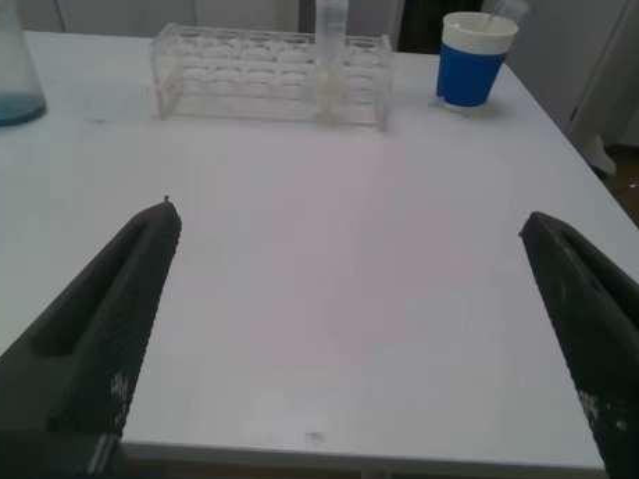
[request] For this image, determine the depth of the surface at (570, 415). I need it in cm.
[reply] 24.2 cm.
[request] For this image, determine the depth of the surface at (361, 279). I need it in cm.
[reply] 31.0 cm.
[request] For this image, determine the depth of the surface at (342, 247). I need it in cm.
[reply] 33.5 cm.
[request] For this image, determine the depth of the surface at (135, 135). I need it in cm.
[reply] 44.4 cm.
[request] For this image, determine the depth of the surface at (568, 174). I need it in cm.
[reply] 43.1 cm.
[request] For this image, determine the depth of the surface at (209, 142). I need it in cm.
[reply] 44.2 cm.
